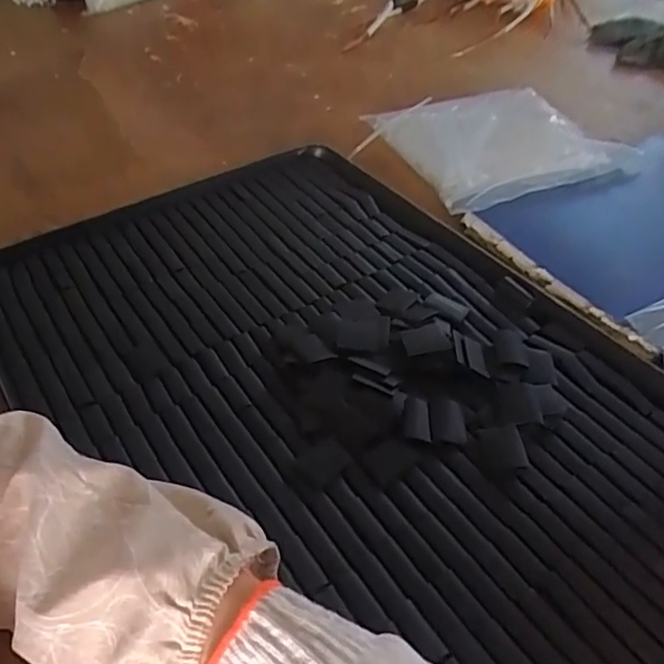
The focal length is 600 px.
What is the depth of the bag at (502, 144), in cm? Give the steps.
Opposite edges: (362, 118), (639, 165)
Real size ≈ 30.4 cm
Size in pixels = sqrt((639 - 362)^2 + (165 - 118)^2) = 281 px
Distance = focal length * real size / size in pixels = 600 * 30.4 / 281 = 64.9 cm
